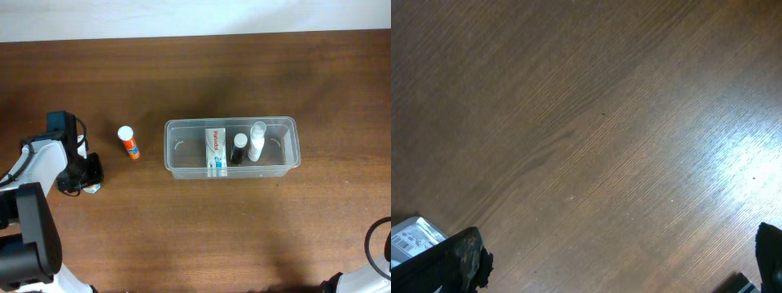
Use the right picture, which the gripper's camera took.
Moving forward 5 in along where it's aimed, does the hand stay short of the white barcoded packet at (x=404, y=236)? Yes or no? Yes.
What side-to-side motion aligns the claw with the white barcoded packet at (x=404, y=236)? Left 23.3 cm.
